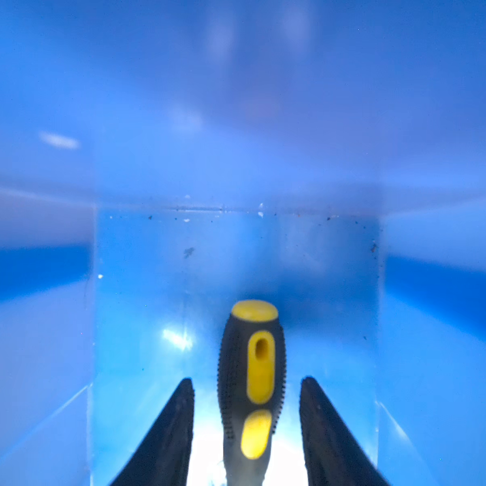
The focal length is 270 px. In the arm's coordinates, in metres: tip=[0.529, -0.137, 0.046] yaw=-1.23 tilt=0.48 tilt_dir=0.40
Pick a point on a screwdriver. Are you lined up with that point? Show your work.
Screwdriver: pixel (250, 369)
Going straight down, the gripper lands at: (249, 396)
Error right in the picture ≈ 0.000 m
Error up in the picture ≈ 0.009 m
Picture right, in the arm's axes = (cos(yaw), sin(yaw)) = (cos(-1.23), sin(-1.23)) = (0.334, -0.942)
Picture up, in the arm's axes = (-sin(yaw), cos(yaw)) = (0.942, 0.334)
Move = error right × picture right + error up × picture up = 0.000 × (0.334, -0.942) + 0.009 × (0.942, 0.334) = (0.008, 0.003) m
Goal = tip + move = (0.529, -0.137) + (0.008, 0.003) = (0.537, -0.134) m
Distance to move = √(0.008² + 0.003²) = 0.009 m
Lined up (within 0.02 m)? 0.009 < 0.02, so yes
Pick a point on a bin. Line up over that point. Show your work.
Bin: pixel (143, 260)
Going straight down, the gripper lands at: (249, 396)
Error right in the picture ≈ -0.049 m
Error up in the picture ≈ 0.043 m
Picture right, in the arm's axes = (cos(yaw), sin(yaw)) = (cos(-1.23), sin(-1.23)) = (0.334, -0.942)
Picture up, in the arm's axes = (-sin(yaw), cos(yaw)) = (0.942, 0.334)
Move = error right × picture right + error up × picture up = -0.049 × (0.334, -0.942) + 0.043 × (0.942, 0.334) = (0.024, 0.061) m
Goal = tip + move = (0.529, -0.137) + (0.024, 0.061) = (0.553, -0.076) m
Distance to move = √(0.024² + 0.061²) = 0.066 m
Lined up already (within 0.02 m)? 0.066 ≥ 0.02, so no
